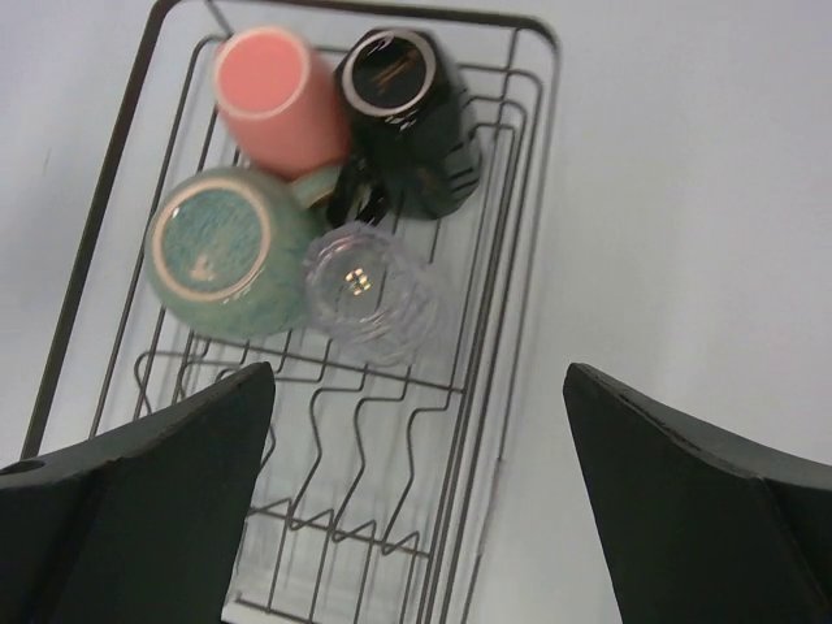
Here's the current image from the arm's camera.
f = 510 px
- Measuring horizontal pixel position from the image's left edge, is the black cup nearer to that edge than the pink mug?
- No
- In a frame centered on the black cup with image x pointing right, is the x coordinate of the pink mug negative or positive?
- Negative
